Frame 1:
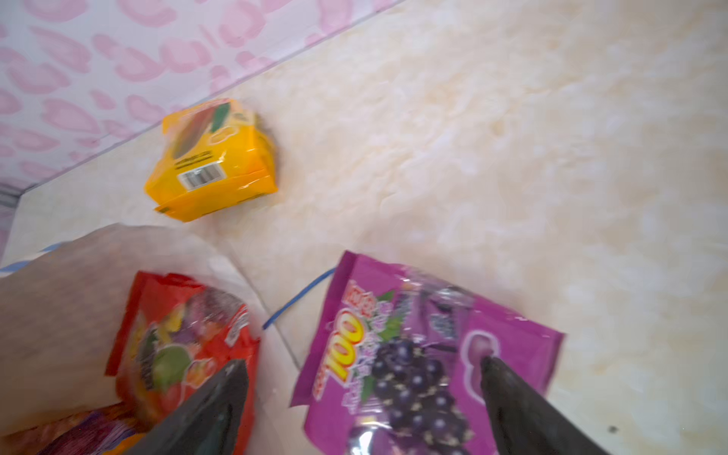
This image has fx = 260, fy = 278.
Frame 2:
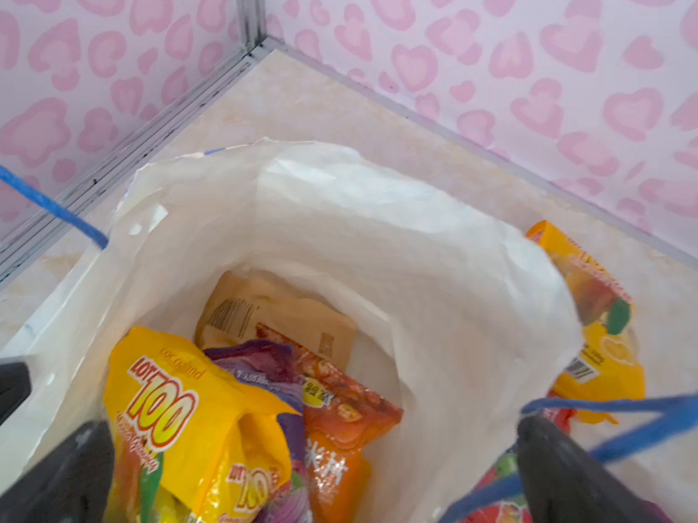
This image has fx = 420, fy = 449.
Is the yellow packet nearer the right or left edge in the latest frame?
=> Right
